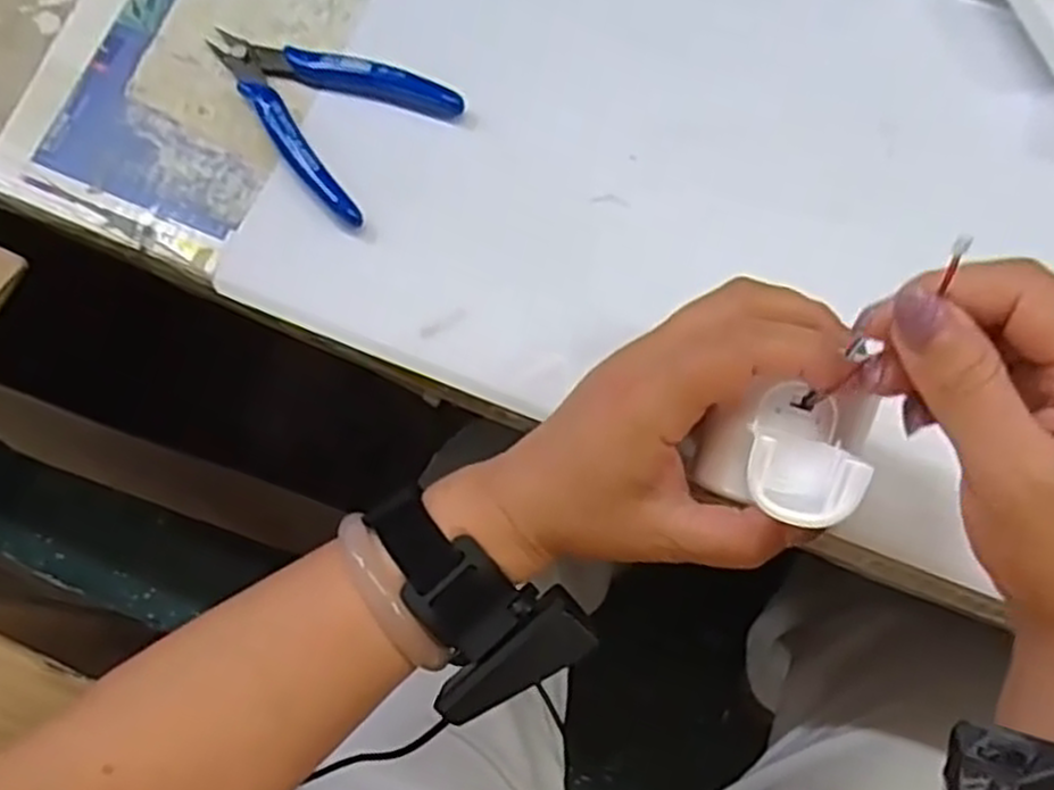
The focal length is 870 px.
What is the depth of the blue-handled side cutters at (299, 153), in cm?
40.2
